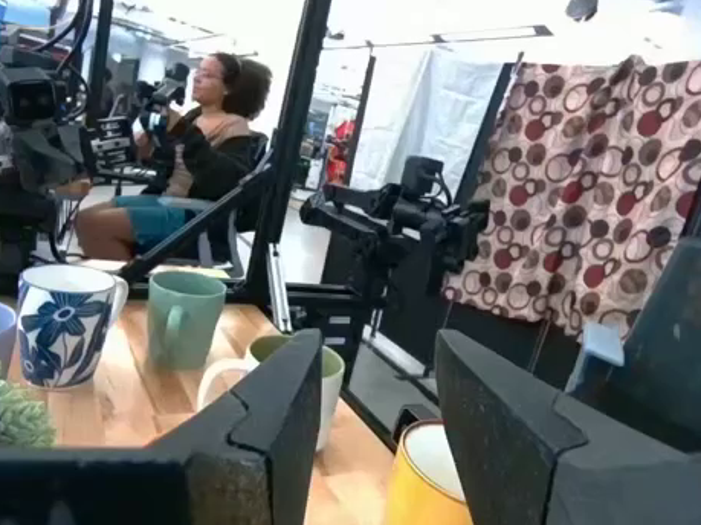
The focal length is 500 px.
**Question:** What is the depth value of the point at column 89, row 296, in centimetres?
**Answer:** Approx. 46.3 centimetres.

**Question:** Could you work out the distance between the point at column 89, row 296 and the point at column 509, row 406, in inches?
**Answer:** Approx. 18.7 inches.

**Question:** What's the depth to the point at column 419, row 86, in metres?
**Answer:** Approx. 2.734 metres.

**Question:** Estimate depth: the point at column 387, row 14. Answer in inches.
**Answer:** Approx. 128.6 inches.

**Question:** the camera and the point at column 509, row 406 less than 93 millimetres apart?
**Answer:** Yes.

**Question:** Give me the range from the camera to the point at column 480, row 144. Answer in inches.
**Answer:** Approx. 95.6 inches.

